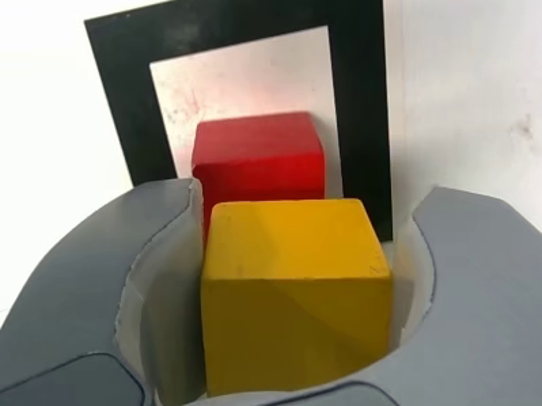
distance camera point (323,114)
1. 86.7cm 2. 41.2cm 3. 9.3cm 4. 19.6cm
4.
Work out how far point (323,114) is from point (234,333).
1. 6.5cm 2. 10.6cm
2.
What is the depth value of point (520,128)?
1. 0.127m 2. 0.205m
2.
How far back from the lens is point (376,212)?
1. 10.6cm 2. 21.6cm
2.
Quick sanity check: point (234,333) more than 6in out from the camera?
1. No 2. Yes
1.
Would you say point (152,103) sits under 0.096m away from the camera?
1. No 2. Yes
1.
